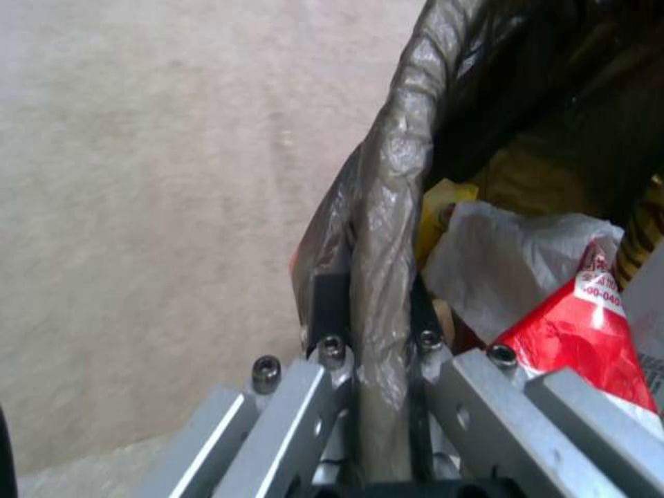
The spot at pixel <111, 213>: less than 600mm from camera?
Yes.

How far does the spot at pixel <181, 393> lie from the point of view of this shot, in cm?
Looks like 34.6cm.

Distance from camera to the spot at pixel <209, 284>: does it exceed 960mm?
No.

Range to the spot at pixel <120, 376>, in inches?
I'd estimate 13.4in.

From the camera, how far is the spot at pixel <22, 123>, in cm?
Close to 46.1cm.

